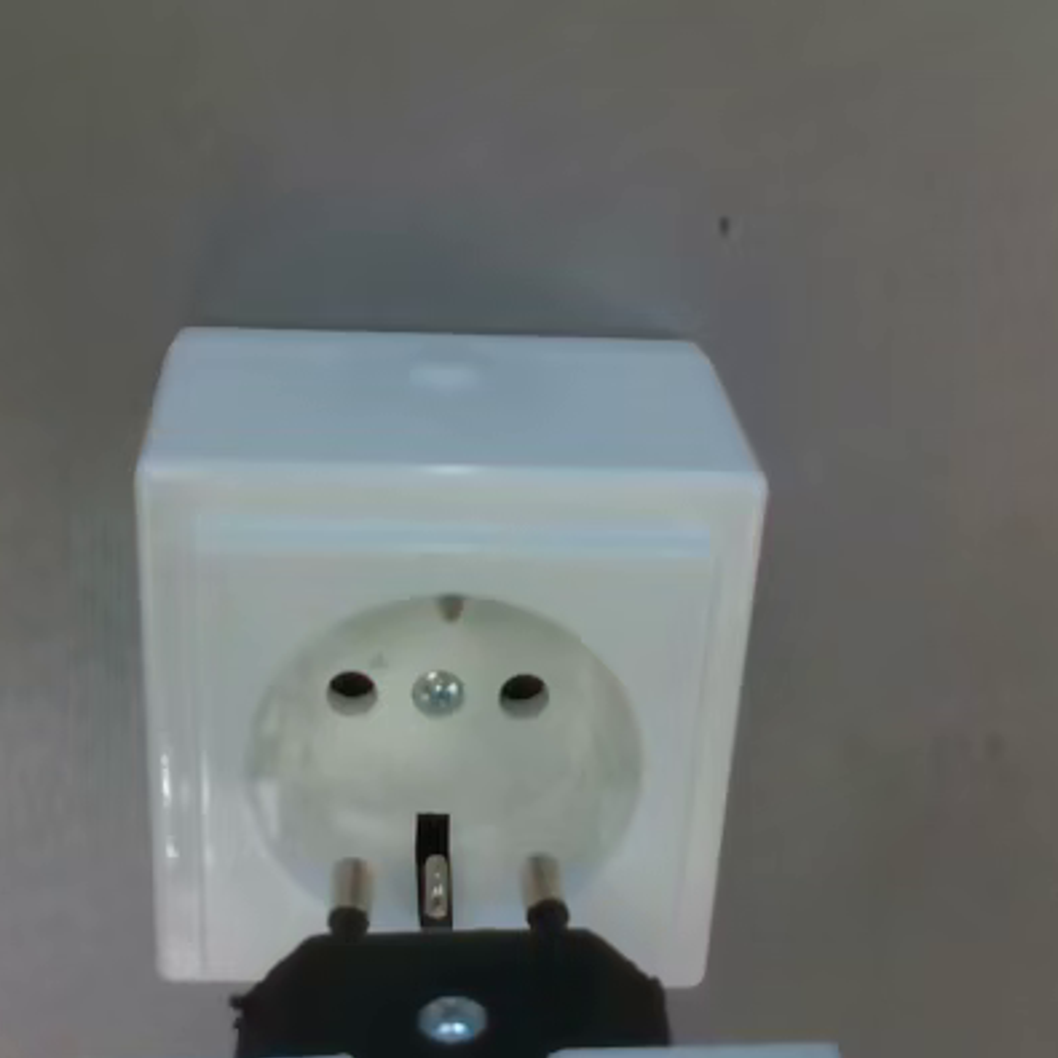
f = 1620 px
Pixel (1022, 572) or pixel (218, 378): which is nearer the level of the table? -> Pixel (1022, 572).
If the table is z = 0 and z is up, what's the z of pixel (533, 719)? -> 0.034 m.
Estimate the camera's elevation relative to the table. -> 0.187 m.
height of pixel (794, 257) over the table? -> 0.000 m.
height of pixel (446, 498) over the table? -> 0.049 m.
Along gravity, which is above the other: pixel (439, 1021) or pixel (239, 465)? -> Pixel (439, 1021).
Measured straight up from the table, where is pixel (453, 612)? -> 0.041 m.
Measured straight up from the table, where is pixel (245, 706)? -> 0.050 m.
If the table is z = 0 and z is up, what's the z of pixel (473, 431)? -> 0.038 m.
